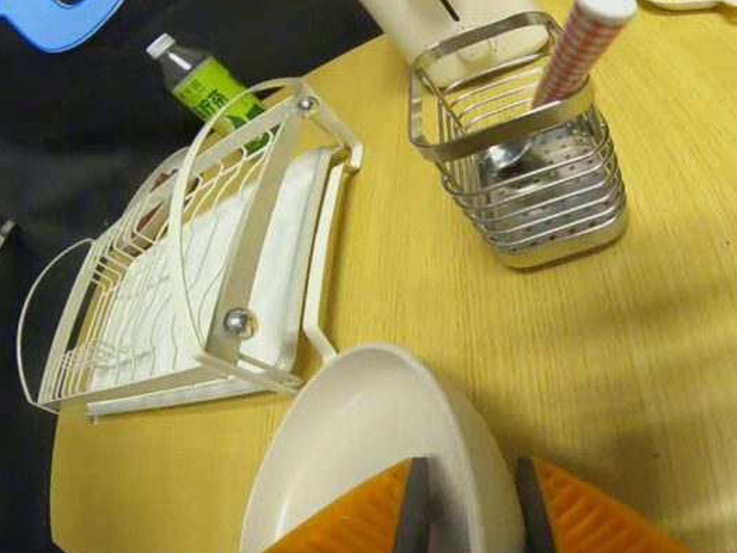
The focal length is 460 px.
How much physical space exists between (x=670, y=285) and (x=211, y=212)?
438 millimetres

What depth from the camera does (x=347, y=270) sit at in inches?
11.68

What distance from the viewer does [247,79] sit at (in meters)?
0.697

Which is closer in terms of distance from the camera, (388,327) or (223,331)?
(223,331)

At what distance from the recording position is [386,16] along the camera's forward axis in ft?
0.965

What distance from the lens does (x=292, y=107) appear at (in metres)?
0.322

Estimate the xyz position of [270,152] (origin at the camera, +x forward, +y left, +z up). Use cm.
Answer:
(28.4, 6.7, 9.0)

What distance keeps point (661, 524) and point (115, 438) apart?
0.469 meters

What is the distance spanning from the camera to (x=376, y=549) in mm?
90

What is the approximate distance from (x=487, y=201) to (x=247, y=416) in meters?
0.213

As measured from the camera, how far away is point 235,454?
27.1 cm

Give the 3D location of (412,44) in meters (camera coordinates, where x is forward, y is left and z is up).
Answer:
(0.311, -0.023, 0.204)

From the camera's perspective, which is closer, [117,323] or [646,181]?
[646,181]

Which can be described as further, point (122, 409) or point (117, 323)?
point (117, 323)

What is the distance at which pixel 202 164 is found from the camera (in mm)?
416

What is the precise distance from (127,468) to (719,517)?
446 millimetres

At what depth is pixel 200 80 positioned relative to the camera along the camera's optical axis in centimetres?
41.4

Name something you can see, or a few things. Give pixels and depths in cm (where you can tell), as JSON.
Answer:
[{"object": "shiny steel wire basket", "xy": [536, 171]}, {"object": "red-and-white checked handle", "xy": [581, 44], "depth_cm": 9.2}, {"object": "green-labelled plastic bottle", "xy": [207, 86], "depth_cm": 42.0}, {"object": "smooth white oval plate", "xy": [369, 435]}, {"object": "white wire dish rack", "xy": [200, 253]}]
